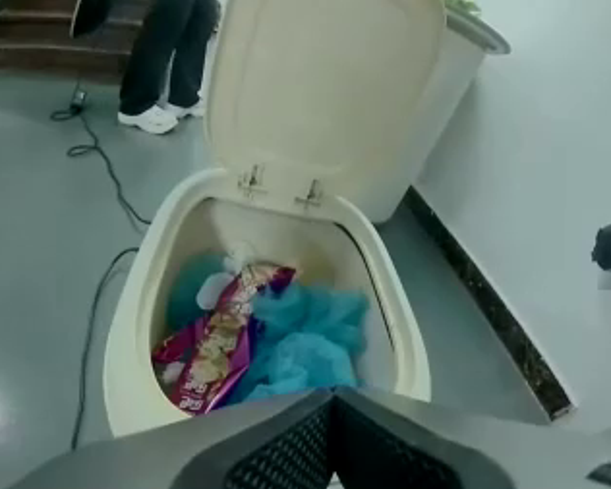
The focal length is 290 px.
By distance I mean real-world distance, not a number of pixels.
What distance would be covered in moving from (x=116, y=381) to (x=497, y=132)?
1235 mm

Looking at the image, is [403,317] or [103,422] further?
[103,422]

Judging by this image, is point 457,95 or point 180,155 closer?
point 457,95

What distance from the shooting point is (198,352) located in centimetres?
27.4

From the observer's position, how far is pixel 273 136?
287 mm

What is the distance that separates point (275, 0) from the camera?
199 millimetres

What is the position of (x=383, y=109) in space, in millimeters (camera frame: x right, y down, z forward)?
(78, -138, 272)

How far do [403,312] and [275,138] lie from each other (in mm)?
208

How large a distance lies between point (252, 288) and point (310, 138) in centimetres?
17.6

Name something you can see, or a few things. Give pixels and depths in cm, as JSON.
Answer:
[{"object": "upright lid", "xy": [323, 64], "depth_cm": 24.1}, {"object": "bin", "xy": [130, 323], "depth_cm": 15.5}]

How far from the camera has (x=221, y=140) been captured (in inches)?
10.97

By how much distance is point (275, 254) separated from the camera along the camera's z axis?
0.393m

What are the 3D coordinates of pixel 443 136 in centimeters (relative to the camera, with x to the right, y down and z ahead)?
(61.7, -49.1, 117.6)

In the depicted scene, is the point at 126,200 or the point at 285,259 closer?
the point at 285,259

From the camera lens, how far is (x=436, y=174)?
121.7 centimetres

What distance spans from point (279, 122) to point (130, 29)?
79.38 inches

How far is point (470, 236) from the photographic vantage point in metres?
1.040

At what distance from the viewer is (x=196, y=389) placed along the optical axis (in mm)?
242
